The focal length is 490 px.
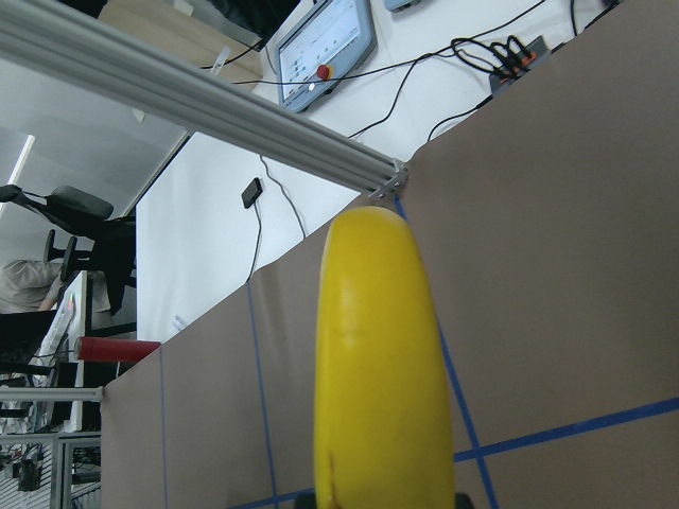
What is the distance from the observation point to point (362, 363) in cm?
13.4

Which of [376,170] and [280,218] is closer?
[376,170]

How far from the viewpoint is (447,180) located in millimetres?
660

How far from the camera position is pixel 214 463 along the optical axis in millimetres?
953

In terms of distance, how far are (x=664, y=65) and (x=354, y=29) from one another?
647 mm

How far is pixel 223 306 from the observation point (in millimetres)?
1032

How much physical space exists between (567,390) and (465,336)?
132mm

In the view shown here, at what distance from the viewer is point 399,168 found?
69.4 cm

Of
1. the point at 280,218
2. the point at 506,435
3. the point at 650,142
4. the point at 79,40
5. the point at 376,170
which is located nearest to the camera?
the point at 79,40

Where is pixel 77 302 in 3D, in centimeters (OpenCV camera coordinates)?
(-112.9, 21.5, 210.8)

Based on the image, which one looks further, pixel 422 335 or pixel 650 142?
pixel 650 142

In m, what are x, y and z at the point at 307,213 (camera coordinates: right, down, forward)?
(-0.070, -0.084, 1.055)

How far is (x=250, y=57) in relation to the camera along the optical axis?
1.292 meters

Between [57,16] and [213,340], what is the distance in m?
0.745

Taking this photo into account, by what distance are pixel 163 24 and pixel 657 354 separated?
116.1 centimetres

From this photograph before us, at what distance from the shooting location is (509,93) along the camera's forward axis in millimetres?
614

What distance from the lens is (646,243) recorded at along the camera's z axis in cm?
47.3

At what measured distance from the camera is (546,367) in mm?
521

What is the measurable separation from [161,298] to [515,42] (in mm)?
1240

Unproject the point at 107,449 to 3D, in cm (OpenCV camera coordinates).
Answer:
(-64.7, 54.7, 136.0)

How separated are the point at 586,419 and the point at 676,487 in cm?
8.8

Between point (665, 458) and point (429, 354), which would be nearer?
point (429, 354)

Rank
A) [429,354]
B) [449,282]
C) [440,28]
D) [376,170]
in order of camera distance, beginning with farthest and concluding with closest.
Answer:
[440,28] > [376,170] > [449,282] > [429,354]
